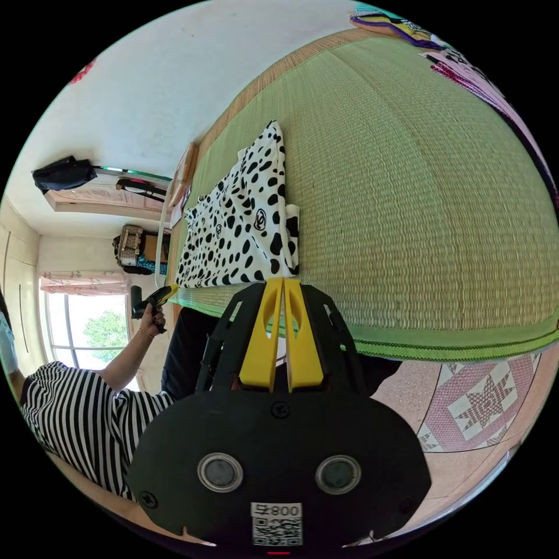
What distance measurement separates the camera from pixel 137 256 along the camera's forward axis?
1826 mm

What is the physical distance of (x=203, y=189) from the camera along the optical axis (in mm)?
604

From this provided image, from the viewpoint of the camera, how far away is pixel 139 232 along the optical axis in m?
1.77

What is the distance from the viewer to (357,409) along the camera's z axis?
43 millimetres

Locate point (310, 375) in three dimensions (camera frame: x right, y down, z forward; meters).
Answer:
(0.012, 0.038, 0.062)

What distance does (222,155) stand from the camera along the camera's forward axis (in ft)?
1.62

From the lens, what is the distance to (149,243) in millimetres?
2001

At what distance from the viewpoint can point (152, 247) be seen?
203.2 cm

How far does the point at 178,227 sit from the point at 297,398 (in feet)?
3.82

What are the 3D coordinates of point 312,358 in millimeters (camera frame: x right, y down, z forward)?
(14, 33, 68)

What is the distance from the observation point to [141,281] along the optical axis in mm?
2350

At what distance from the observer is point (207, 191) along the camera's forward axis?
0.56 m

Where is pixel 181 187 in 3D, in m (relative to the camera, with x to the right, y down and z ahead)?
(-0.653, -0.632, 0.831)
